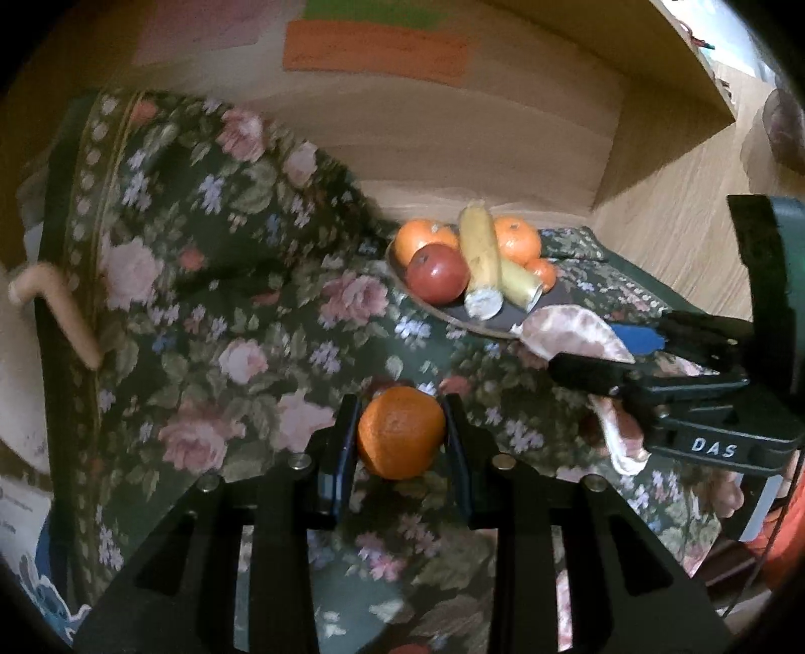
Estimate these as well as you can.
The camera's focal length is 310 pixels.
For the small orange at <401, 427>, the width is 3 centimetres.
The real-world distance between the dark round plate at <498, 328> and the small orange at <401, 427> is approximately 18 centimetres.
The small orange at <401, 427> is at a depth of 9 centimetres.
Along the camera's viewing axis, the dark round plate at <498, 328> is 25 centimetres out.
